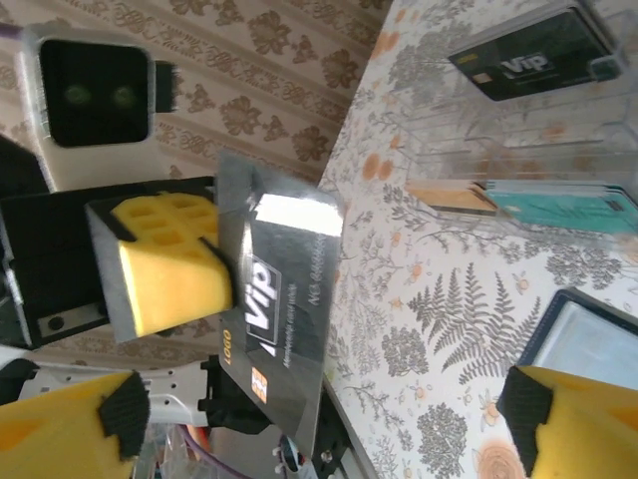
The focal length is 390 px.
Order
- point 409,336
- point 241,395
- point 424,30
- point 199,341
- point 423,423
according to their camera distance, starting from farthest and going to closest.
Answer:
1. point 199,341
2. point 424,30
3. point 241,395
4. point 409,336
5. point 423,423

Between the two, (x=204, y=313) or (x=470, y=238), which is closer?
(x=204, y=313)

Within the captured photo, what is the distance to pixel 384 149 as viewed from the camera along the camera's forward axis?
1.738 feet

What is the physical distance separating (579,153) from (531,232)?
67 mm

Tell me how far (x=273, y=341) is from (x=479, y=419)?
0.260m

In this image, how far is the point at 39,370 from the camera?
0.427 meters

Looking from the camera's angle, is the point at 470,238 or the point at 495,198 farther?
the point at 470,238

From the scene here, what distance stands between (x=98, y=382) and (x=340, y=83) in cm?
70.0

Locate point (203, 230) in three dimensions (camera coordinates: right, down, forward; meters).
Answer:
(-0.043, -0.003, 0.143)

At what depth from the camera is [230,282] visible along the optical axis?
12.8 cm

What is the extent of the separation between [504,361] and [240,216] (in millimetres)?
269

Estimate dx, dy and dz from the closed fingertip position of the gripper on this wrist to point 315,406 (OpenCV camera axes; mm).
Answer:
(-3, 12, 16)

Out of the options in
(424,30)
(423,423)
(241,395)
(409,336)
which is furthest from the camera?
(424,30)

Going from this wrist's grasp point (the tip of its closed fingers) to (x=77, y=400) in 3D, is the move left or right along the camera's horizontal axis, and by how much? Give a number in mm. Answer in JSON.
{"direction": "left", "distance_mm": 48}

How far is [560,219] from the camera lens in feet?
0.881

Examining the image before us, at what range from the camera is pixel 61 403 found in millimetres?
73

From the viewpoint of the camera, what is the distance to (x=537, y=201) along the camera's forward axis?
0.259 meters

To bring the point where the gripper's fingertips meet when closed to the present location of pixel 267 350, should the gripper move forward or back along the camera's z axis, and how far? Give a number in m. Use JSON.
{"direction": "forward", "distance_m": 0.028}

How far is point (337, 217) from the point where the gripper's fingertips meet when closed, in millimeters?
41

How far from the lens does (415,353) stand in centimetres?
38.6

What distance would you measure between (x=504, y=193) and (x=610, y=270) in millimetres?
83

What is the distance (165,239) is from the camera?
13.5cm

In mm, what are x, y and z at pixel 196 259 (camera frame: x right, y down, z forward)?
(-40, 7, 125)

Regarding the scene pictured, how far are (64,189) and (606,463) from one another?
0.631ft

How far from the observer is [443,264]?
0.382 meters

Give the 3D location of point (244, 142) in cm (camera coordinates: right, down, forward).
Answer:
(-13.6, -17.0, 68.4)
